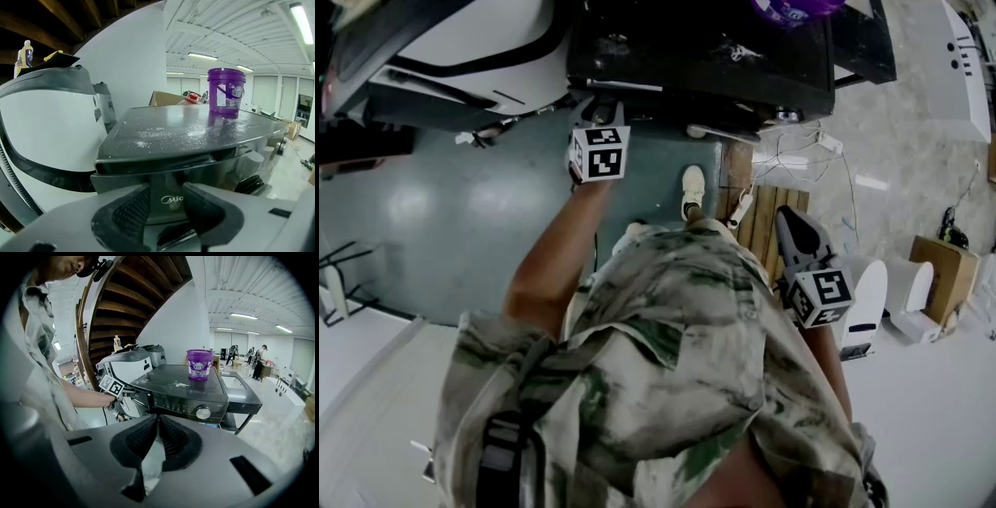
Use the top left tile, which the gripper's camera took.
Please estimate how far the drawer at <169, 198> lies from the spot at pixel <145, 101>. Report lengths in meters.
1.499m
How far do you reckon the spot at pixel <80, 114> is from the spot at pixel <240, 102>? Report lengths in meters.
0.635m
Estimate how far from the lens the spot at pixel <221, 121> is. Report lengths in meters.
0.255m
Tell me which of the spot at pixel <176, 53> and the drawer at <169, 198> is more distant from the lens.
the spot at pixel <176, 53>
